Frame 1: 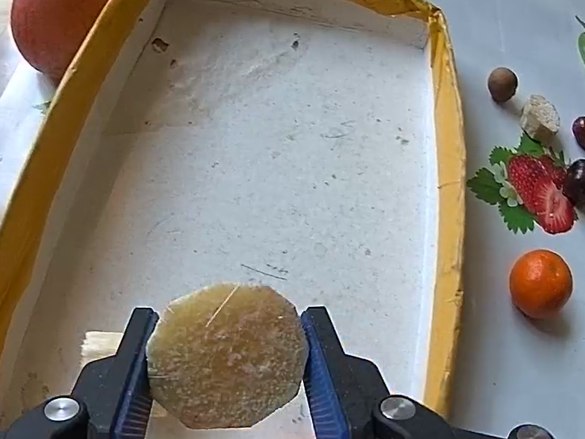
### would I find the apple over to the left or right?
left

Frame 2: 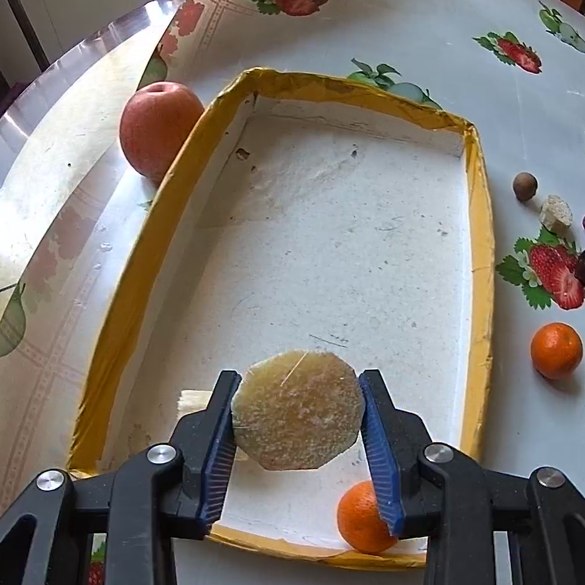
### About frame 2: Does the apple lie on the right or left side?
left

